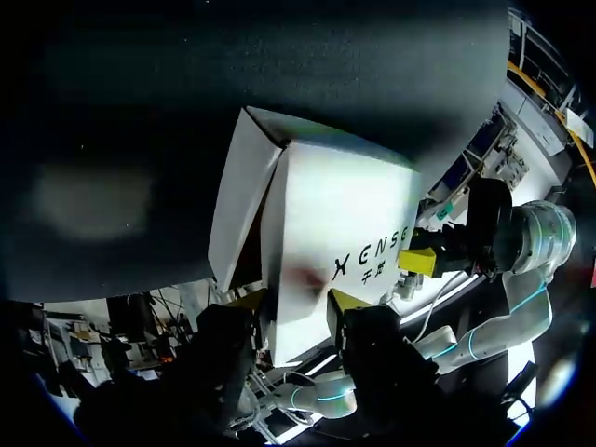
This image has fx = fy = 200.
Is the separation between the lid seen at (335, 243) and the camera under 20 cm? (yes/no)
Yes
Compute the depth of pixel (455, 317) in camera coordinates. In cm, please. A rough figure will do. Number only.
307
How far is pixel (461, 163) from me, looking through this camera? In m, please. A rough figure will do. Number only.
2.88
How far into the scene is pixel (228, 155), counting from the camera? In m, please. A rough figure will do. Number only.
0.10
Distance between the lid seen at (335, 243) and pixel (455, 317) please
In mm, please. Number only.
5212
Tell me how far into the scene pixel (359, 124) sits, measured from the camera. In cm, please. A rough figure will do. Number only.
14
